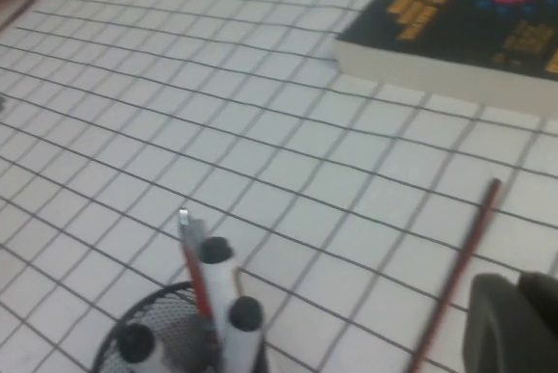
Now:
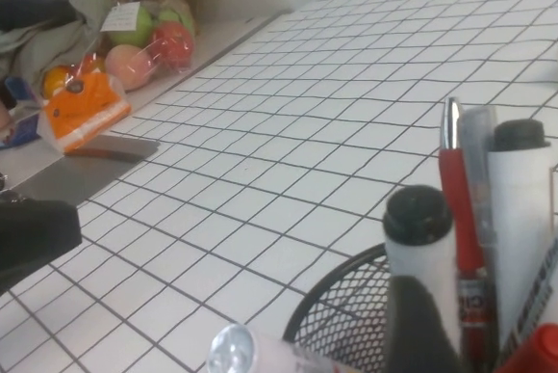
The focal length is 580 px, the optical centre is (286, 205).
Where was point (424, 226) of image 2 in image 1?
[137, 352]
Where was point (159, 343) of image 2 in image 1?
[26, 320]
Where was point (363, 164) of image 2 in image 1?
[187, 140]
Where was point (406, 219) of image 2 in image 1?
[128, 349]
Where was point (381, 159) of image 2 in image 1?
[202, 135]
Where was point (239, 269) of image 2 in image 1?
[88, 248]
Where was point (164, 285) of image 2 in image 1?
[25, 264]
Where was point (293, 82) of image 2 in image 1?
[130, 30]
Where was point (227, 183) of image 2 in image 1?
[75, 154]
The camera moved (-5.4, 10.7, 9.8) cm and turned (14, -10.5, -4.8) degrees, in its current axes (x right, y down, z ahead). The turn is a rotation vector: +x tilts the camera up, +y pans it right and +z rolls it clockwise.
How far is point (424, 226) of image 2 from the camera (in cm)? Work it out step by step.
In image 1: (137, 352)
Lens distortion: small
Without the rotation = (137, 352) rotated by (-14, 10.5, 4.8) degrees = (220, 498)
Disparity in y = 498 - 226 = 272 px
Pixels from centre = 498 - 205 = 293 px
Depth = (focal length * move down - pixels from centre * move ahead) / disparity = (580 * 10.7 - 293 * 9.8) / 272 = (6206 - 2871.4) / 272 = 3334.6 / 272 = 12.3 cm
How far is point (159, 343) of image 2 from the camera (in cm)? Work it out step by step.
In image 1: (26, 320)
Lens distortion: small
Without the rotation = (26, 320) rotated by (-14, 10.5, 4.8) degrees = (117, 446)
Disparity in y = 446 - 343 = 103 px
Pixels from centre = 446 - 205 = 241 px
Depth = (focal length * move down - pixels from centre * move ahead) / disparity = (580 * 10.7 - 241 * 9.8) / 103 = (6206 - 2361.8) / 103 = 3844.2 / 103 = 37.3 cm
